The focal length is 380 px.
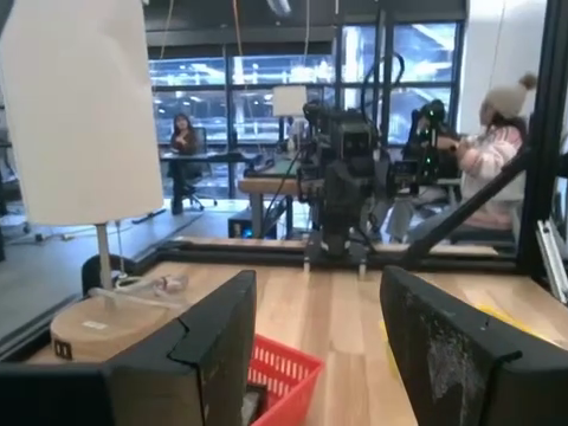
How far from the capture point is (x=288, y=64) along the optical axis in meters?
4.172

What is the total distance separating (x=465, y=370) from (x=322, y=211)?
0.686 meters

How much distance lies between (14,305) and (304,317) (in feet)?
9.222

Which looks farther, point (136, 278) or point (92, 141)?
point (136, 278)

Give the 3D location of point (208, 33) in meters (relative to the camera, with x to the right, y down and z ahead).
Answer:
(-0.827, -1.975, 4.231)

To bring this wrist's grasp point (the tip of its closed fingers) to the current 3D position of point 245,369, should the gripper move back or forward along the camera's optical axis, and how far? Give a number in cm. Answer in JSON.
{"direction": "back", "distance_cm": 2.0}

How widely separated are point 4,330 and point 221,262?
7.328ft

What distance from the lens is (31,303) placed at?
104.13 inches

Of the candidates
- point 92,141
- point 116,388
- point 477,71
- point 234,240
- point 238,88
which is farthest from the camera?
point 238,88

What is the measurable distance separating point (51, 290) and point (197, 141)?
7.109ft

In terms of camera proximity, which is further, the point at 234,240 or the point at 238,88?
the point at 238,88

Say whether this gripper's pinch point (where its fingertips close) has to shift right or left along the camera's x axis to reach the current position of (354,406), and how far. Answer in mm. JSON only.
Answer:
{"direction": "right", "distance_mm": 60}

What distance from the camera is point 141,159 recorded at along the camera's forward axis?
1.510 feet

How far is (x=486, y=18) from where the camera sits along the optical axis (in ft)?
11.626

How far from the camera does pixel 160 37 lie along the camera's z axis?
4.320m

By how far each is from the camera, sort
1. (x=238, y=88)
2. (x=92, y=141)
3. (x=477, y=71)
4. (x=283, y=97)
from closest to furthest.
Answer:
(x=92, y=141) → (x=283, y=97) → (x=477, y=71) → (x=238, y=88)

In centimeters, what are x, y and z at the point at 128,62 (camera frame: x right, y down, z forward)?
(-17.6, -17.0, 43.4)

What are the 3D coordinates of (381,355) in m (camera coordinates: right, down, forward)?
(0.120, 0.175, 0.465)

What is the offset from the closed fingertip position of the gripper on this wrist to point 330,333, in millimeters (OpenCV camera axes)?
(53, 144, 411)

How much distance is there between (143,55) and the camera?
46.8 cm

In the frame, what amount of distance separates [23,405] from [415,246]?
2.493 ft

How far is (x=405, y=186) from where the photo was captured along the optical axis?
589mm

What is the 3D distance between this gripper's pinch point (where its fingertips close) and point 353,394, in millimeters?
341

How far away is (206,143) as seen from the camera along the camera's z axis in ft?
14.403

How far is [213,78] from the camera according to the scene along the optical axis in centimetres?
430.0

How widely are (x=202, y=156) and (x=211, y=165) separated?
129mm
